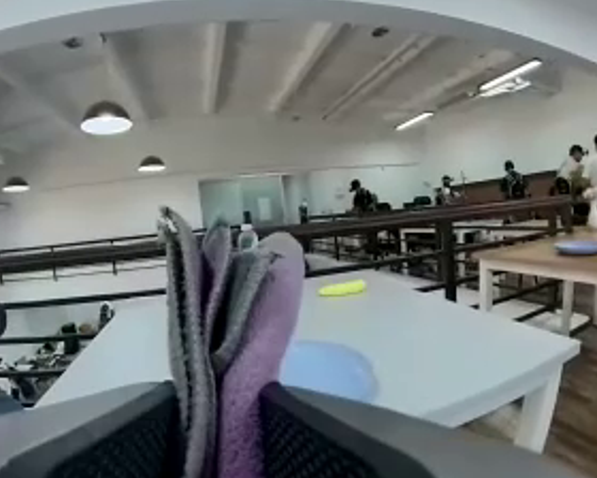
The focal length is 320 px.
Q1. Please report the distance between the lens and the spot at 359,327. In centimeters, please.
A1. 81.5 centimeters

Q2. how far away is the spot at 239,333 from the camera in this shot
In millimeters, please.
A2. 100 millimeters

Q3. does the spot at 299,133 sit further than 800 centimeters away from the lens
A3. Nope

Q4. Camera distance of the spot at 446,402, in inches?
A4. 18.6 inches

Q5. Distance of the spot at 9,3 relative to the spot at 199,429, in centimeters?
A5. 213.8 centimeters

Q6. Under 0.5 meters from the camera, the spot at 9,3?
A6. Nope

